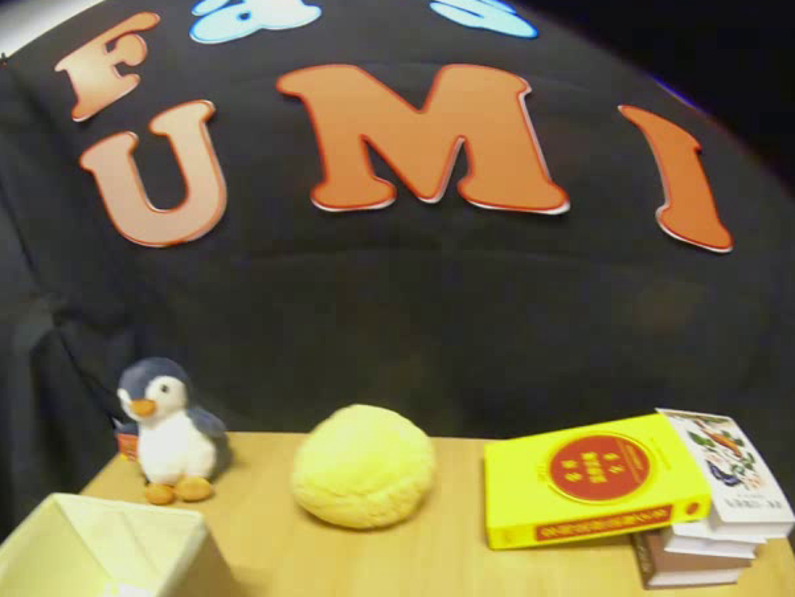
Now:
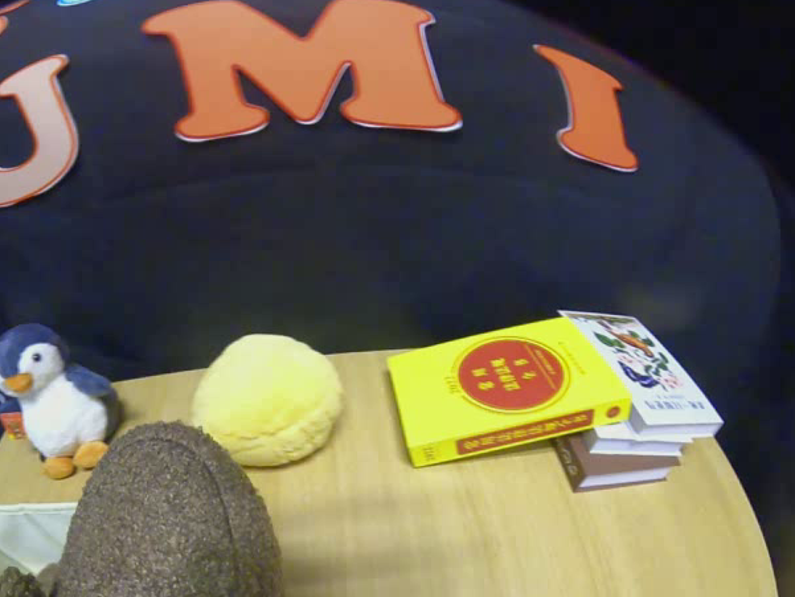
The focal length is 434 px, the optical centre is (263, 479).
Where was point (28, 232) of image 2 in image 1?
[173, 275]
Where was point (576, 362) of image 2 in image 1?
[664, 457]
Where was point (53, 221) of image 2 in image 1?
[197, 269]
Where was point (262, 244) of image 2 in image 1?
[386, 320]
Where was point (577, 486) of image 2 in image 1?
[647, 583]
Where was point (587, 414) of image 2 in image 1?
[667, 509]
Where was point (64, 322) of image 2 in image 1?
[193, 366]
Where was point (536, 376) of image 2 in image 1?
[623, 470]
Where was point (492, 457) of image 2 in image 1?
[569, 548]
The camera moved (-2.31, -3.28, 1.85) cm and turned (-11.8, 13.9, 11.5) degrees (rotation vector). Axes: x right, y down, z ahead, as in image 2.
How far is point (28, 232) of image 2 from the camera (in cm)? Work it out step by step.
In image 1: (173, 275)
Lens distortion: too large to triangulate
Depth: about 53.8 cm
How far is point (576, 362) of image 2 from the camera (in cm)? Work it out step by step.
In image 1: (664, 457)
Lens distortion: too large to triangulate
Depth: about 39.4 cm
